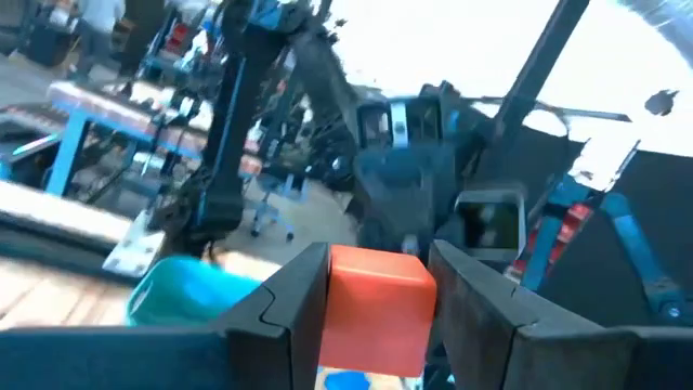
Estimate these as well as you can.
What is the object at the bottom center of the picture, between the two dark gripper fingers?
It is a red-orange cube.

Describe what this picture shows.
A gripper holds a red-orange cube in a cluttered workshop-like room, with a teal container on a wooden surface and dark robotic arms behind it.

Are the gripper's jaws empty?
No, the gripper's jaws have something between them.

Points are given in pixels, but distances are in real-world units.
What is the distance between the spot at pixel 625,276 and the spot at pixel 383,105, measured point to point?
2.10 meters

